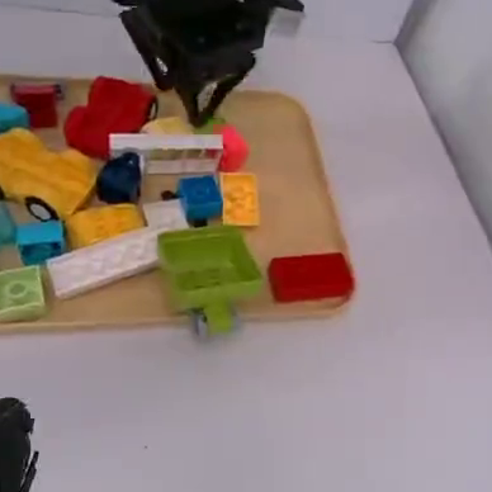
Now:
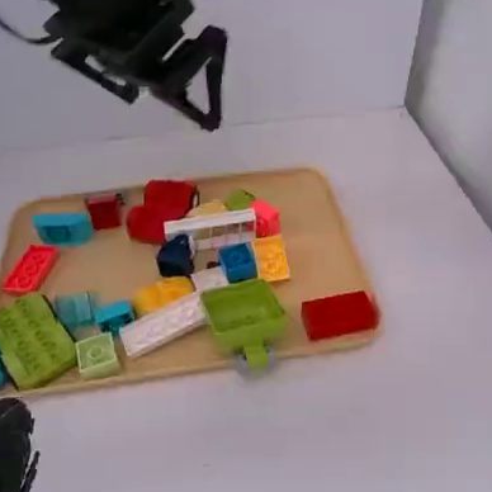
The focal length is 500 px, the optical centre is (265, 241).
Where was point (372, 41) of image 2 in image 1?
out of view
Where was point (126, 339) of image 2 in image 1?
[55, 275]
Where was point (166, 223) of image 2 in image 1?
[114, 135]
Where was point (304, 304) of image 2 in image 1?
[275, 261]
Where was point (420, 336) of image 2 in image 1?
[392, 310]
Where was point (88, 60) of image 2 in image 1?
out of view
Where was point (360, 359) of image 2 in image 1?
[328, 329]
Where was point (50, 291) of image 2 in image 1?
out of view
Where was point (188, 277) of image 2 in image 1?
[137, 206]
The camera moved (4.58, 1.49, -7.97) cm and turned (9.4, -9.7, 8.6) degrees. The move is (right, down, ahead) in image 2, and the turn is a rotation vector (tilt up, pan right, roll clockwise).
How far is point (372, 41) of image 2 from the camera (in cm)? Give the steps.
Same point in image 1: out of view, so can't triangulate
Depth ≈ 68.5 cm
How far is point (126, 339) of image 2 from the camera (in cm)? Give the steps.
Same point in image 1: (55, 275)
Lens distortion: small
Without the rotation = (55, 275) rotated by (-9.4, 9.7, -8.6) degrees = (157, 379)
Disparity in y = 379 - 339 = 40 px
Pixels from centre = 379 - 241 = 138 px
Depth = (focal length × move down - pixels from centre × move ahead) / disparity = (500 × 1.49 - 138 × (-7.97)) / 40 = (745 - (-1099.86)) / 40 = 1844.86 / 40 = 46.1 cm
